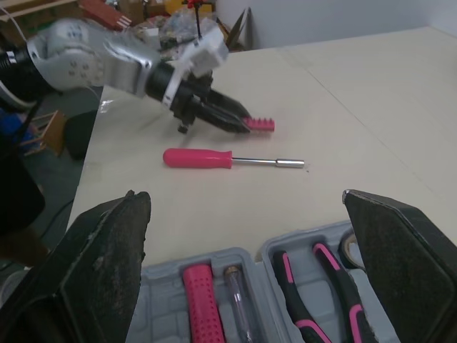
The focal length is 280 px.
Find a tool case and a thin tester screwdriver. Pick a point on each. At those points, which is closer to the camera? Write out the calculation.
Tool case: at (161, 314), depth ≈ 21.7 cm
Thin tester screwdriver: at (175, 157), depth ≈ 34.7 cm
Comparison: 21.7 < 34.7
Closer to the camera: tool case
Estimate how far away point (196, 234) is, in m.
0.28
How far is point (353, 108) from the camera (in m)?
0.45
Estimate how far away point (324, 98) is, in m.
0.47
